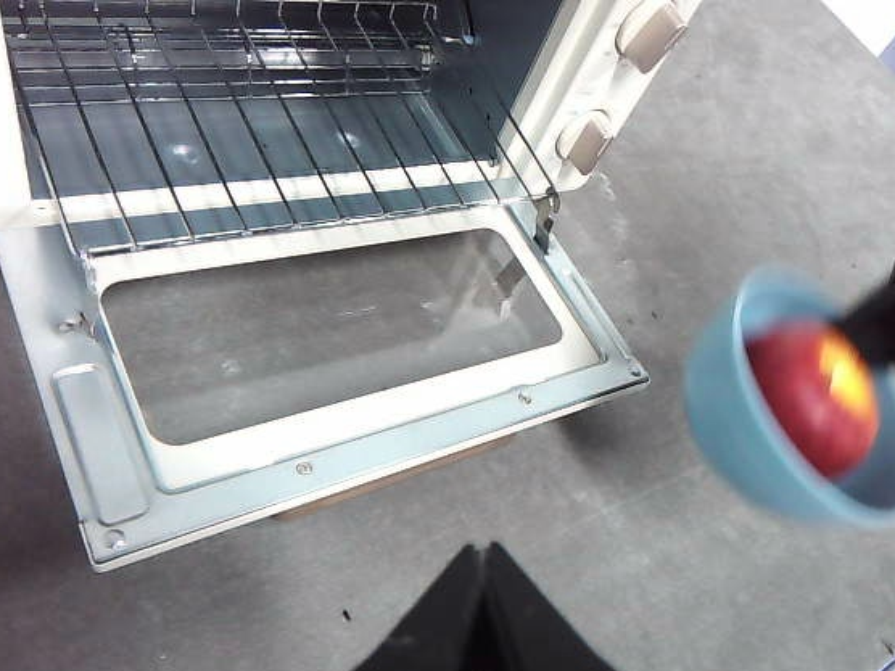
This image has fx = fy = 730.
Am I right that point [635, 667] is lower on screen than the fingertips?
yes
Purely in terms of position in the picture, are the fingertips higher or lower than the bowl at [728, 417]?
lower
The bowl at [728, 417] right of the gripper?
yes
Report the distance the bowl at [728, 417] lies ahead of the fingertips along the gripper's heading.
198 millimeters
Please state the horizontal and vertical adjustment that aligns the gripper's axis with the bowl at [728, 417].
109 millimeters right and 57 millimeters down
